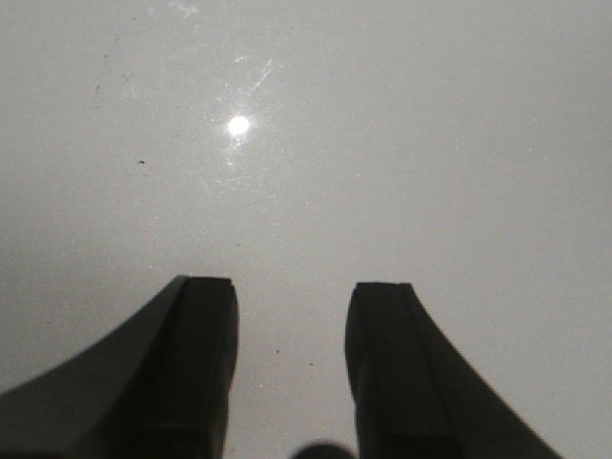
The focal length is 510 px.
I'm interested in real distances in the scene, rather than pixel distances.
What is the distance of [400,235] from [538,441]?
7.26 inches

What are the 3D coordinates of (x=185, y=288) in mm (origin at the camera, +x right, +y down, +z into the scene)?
(-25, 12, 109)

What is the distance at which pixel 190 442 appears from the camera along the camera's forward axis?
7.5 centimetres

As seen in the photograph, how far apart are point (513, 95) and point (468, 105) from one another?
2.7 centimetres

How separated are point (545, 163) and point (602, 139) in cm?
3.6

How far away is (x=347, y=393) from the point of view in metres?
0.229

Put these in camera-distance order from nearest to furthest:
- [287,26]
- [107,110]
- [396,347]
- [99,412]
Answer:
[99,412] < [396,347] < [107,110] < [287,26]

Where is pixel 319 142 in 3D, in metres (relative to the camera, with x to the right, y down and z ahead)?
(0.007, -0.046, 0.269)

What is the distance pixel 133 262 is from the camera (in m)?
0.244

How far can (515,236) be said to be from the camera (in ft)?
0.839

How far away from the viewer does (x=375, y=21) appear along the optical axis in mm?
297

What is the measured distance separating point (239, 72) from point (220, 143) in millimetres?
45

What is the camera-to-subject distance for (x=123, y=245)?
246 mm

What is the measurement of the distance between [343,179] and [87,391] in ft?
0.663

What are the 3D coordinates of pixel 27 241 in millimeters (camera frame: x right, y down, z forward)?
(-132, 5, 245)

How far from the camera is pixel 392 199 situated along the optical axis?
260 mm

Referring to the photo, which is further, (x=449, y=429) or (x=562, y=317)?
(x=562, y=317)

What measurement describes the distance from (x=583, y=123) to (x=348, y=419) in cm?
19.7

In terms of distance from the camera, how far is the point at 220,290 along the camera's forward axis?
0.356ft

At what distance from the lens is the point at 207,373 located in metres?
0.084

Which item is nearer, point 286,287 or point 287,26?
point 286,287

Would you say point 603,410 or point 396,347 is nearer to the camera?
point 396,347

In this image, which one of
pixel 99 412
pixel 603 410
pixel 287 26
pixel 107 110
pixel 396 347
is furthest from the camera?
pixel 287 26
